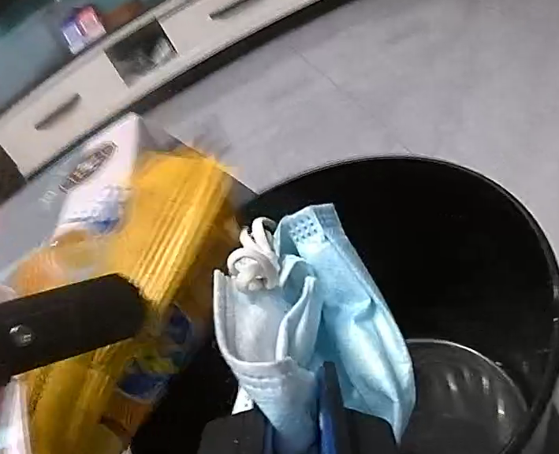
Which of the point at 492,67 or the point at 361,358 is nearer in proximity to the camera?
the point at 361,358

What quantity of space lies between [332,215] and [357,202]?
16.0 cm

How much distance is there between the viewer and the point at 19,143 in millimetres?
1816

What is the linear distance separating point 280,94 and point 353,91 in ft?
0.95

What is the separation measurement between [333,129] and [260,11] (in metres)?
0.89

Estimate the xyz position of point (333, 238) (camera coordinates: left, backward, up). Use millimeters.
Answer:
(-15, -135, -3)

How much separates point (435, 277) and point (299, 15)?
1839 millimetres

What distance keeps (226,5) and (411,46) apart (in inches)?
30.87

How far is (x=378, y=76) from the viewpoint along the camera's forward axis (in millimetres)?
1312

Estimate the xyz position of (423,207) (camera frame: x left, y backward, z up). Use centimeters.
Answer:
(-8.5, -27.7, 1.2)

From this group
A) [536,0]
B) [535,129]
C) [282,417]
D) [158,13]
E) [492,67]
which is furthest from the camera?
[158,13]

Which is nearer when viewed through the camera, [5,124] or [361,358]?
[361,358]

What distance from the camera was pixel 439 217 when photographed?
27.4cm

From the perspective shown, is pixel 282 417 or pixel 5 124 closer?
pixel 282 417

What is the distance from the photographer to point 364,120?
117.4 centimetres

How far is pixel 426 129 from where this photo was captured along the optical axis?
3.386 ft

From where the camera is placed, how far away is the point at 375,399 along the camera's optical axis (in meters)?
0.12

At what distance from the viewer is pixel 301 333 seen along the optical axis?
11.5cm

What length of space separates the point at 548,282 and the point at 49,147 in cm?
204.0

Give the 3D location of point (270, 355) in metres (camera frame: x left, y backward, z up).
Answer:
(0.002, -0.110, -0.030)

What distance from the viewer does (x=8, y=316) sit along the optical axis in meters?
0.10

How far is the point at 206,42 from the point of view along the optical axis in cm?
182.4

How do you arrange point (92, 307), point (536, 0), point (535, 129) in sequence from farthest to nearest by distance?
1. point (536, 0)
2. point (535, 129)
3. point (92, 307)
